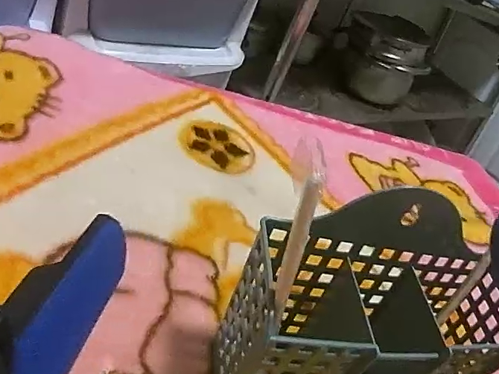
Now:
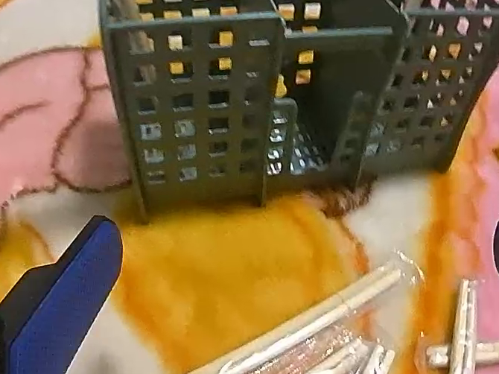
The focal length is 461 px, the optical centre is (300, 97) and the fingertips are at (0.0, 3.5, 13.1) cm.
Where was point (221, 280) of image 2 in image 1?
out of view
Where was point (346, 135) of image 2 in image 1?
out of view
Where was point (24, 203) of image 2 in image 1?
out of view
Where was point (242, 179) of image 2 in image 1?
out of view
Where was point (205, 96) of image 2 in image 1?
[303, 373]
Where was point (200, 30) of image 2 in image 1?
[323, 347]
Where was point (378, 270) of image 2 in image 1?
out of view
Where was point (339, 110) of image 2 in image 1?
out of view
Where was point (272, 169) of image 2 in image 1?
out of view
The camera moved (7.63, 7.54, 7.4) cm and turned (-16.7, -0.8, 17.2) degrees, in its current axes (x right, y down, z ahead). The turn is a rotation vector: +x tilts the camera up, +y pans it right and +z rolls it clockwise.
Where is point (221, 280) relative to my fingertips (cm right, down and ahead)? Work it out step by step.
Match in image 1: out of view, so can't triangulate
Estimated depth ≈ 18.9 cm
Right of the camera ≈ -3.5 cm
Down from the camera ≈ 8.0 cm
From the fingertips = (right, down, depth) - fingertips = (-3.5, 8.0, 18.9) - (0.0, 3.5, 13.1) = (-3.5, 4.5, 5.8) cm
Is that point where the fingertips would close? no
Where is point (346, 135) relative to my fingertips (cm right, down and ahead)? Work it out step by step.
Match in image 1: out of view, so can't triangulate
Estimated depth ≈ 21.7 cm
Right of the camera = (x - centre x) · depth / focal length = (346 - 300) · 21.7 / 461 = 2.2 cm
Down from the camera = (y - centre y) · depth / focal length = (135 - 97) · 21.7 / 461 = 1.8 cm
From the fingertips = (right, down, depth) - fingertips = (2.2, 1.8, 21.7) - (0.0, 3.5, 13.1) = (2.2, -1.7, 8.6) cm
Is that point where the fingertips would close? no
